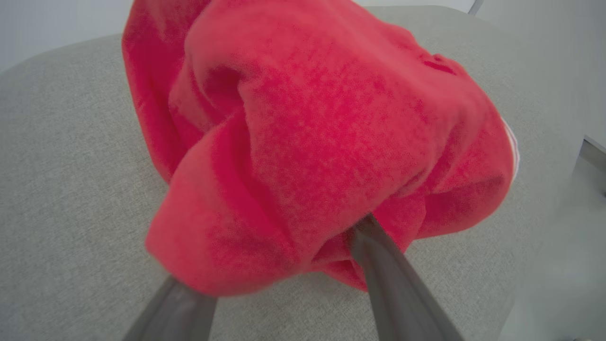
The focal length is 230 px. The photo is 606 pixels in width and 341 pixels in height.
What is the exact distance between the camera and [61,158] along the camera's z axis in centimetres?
13.1

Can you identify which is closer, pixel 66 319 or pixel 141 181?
pixel 66 319

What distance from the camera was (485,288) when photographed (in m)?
0.135

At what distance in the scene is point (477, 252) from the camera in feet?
0.480

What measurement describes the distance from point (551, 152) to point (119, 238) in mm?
377

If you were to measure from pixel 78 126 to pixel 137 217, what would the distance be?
84mm

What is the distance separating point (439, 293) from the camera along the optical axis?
0.420 ft

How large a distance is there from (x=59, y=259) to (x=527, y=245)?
28.4 cm

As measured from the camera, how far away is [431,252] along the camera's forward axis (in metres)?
0.140

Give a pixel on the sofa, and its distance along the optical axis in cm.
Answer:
(70, 166), 13.0 cm

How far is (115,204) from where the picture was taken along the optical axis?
121 mm

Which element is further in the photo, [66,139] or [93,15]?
[93,15]

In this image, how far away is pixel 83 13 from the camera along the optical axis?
0.276 metres

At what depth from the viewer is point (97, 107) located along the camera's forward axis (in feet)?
0.501

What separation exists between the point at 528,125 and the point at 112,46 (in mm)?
425

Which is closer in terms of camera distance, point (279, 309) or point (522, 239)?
point (279, 309)

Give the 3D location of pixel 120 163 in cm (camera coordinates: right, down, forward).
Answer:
(-10.9, -1.5, 13.3)

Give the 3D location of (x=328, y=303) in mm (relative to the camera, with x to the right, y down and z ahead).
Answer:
(12, 57, 113)
